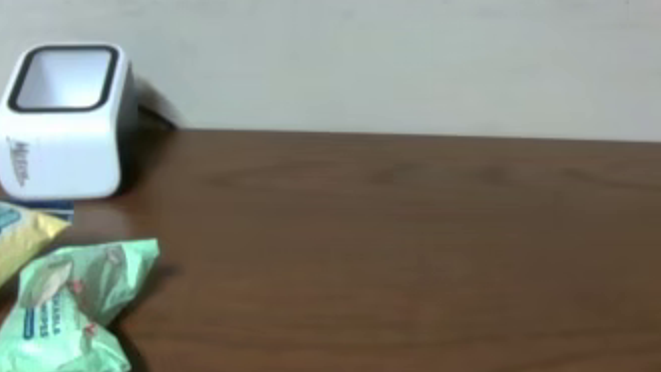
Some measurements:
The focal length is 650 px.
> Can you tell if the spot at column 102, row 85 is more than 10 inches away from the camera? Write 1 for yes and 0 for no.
1
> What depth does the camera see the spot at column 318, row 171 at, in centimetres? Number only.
54.6
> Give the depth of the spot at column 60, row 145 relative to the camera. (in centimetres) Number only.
48.4
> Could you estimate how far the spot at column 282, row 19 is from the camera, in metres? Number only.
0.577
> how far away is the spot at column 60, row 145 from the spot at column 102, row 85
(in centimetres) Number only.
6.3
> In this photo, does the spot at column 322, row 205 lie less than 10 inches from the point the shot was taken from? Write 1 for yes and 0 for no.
0
